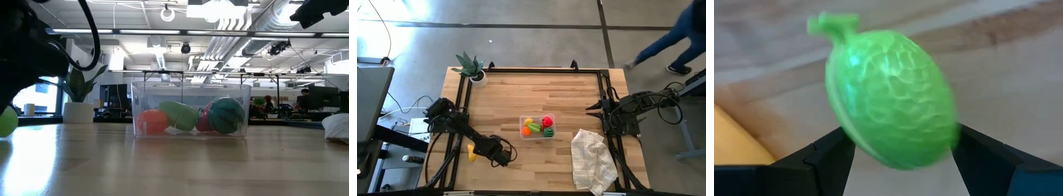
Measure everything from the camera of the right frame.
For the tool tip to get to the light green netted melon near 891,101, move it 0.9 cm left, 3.0 cm up and 2.8 cm back.
